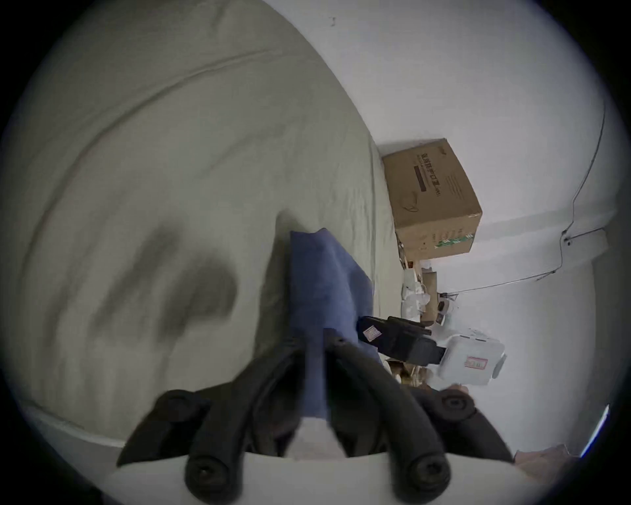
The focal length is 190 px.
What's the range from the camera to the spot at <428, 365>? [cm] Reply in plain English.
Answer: The camera is 18.0 centimetres from the spot at <428, 365>.
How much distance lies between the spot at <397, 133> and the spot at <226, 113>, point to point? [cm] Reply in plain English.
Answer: roughly 119.5 centimetres
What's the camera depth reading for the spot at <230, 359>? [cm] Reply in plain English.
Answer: 11.8 centimetres from the camera.
